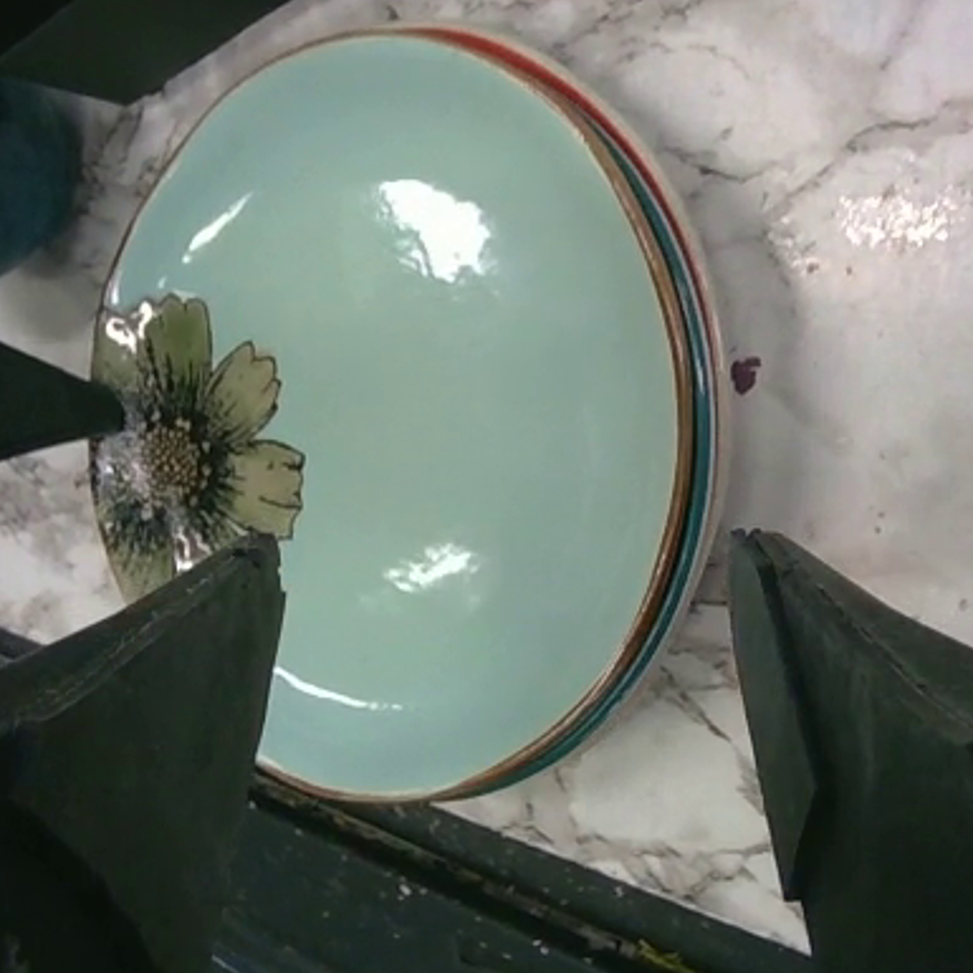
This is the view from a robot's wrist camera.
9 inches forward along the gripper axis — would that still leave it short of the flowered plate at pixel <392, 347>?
no

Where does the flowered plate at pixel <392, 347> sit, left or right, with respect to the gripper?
left

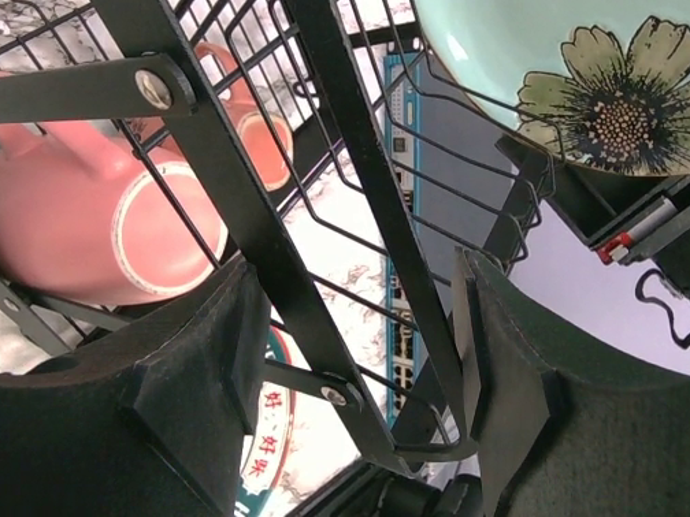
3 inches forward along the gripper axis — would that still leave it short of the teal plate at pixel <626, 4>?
yes

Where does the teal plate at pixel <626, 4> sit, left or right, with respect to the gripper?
right

